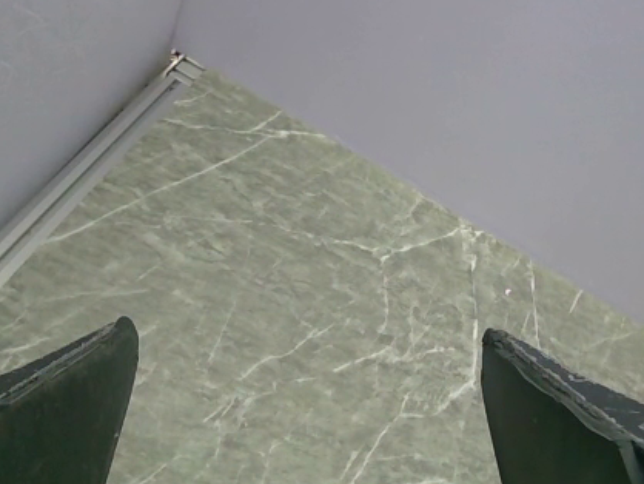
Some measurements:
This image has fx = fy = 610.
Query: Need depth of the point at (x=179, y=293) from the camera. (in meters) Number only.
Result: 0.602
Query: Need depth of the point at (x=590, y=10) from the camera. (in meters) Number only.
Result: 0.650
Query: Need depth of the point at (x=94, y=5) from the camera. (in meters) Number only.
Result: 0.551
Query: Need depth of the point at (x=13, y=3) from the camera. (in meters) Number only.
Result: 0.431
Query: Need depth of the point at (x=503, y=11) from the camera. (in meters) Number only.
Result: 0.678
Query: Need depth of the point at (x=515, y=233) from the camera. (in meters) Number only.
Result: 0.862
